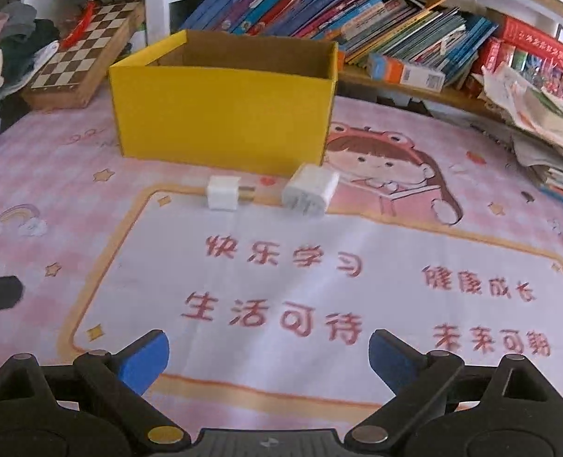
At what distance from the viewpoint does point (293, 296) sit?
10.35 inches

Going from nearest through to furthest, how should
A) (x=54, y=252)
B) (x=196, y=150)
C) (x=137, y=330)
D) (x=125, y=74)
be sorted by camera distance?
1. (x=137, y=330)
2. (x=54, y=252)
3. (x=125, y=74)
4. (x=196, y=150)

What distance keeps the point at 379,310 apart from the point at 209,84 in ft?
0.84

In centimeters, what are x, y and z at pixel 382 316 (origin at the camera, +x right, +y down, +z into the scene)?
(7.9, 6.8, 25.6)

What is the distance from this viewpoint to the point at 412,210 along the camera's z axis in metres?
0.36

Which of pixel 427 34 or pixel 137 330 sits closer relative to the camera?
pixel 137 330

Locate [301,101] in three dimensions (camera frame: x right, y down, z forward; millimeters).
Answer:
(20, -120, 313)

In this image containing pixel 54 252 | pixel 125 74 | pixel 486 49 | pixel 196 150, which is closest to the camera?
pixel 54 252

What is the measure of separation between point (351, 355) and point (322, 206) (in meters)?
0.14

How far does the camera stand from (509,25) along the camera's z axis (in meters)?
0.51

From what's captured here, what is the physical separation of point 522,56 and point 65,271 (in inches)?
35.41

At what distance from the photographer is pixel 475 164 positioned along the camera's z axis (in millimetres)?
470

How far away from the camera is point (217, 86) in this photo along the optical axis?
12.28 inches

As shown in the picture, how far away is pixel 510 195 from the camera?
0.42 meters

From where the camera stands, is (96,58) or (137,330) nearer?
(137,330)

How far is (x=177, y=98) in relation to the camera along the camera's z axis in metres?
0.33

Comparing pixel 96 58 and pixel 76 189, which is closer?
pixel 76 189

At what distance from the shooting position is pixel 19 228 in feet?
0.94

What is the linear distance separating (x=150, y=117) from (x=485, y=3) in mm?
793

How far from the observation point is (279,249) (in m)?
0.30

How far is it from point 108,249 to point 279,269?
15.2 centimetres

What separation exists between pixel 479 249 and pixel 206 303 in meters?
0.28

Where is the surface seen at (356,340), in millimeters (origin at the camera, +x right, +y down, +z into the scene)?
(55, 81, 239)
